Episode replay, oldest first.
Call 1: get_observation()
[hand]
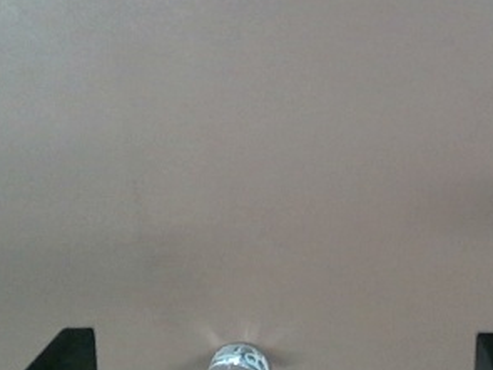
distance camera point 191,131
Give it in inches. ~18.5 inches
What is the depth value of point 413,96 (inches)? ~17.1 inches
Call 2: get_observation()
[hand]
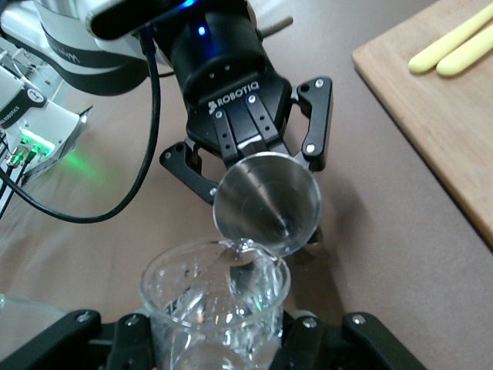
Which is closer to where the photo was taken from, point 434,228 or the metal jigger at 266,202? The metal jigger at 266,202
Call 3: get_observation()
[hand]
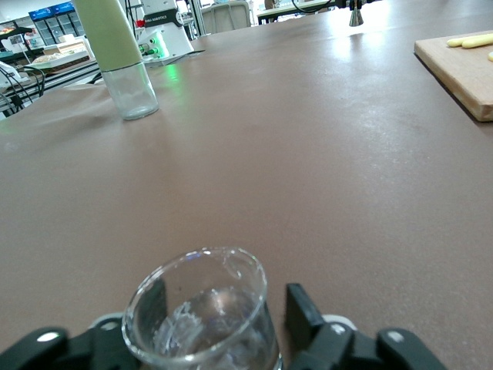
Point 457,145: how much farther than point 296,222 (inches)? ~1.7 inches
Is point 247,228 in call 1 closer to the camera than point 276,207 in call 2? No
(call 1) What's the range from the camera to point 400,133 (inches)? ~17.4 inches
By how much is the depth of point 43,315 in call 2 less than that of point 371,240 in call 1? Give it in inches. 4.4 inches
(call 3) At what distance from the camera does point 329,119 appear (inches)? ~13.9 inches
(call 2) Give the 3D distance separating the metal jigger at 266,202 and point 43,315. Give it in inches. ~13.5 inches
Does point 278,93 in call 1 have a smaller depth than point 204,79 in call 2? No
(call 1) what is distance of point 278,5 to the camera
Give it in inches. ~17.1 inches
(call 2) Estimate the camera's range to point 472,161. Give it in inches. ~8.1 inches
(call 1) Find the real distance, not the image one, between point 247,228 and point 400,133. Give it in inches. ~5.1 inches
